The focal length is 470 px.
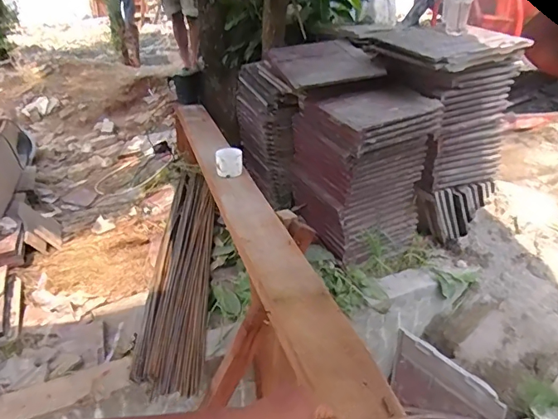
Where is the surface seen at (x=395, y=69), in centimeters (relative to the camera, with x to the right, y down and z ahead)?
(42.2, -50.7, 169.8)

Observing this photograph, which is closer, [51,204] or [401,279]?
[401,279]

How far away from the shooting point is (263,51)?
2.054 m

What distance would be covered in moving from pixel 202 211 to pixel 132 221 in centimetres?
34.6

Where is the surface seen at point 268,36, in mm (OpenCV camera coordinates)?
(-48, -756, 2034)

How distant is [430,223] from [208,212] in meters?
0.923

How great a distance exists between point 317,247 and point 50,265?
105.4 centimetres

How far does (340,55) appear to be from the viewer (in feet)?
5.435

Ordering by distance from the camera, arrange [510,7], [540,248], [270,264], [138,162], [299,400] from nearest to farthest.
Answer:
1. [299,400]
2. [270,264]
3. [540,248]
4. [510,7]
5. [138,162]

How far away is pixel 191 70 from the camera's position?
7.385ft

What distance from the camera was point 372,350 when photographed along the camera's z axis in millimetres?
1668

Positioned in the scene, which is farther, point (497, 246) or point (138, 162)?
point (138, 162)

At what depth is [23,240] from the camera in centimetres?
186.2

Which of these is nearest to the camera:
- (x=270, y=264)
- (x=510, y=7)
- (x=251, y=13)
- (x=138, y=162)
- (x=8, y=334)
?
(x=270, y=264)

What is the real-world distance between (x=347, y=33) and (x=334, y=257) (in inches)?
38.14

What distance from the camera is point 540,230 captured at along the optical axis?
1671 mm

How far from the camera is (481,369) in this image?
4.881 feet

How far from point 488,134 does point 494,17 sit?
70.4 cm

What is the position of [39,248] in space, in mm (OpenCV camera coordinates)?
(-996, 162, 1910)

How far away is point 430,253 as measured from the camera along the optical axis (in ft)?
5.719

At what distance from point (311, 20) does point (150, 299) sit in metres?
1.487

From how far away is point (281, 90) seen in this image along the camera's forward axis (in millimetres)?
1753

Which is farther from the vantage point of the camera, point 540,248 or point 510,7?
point 510,7
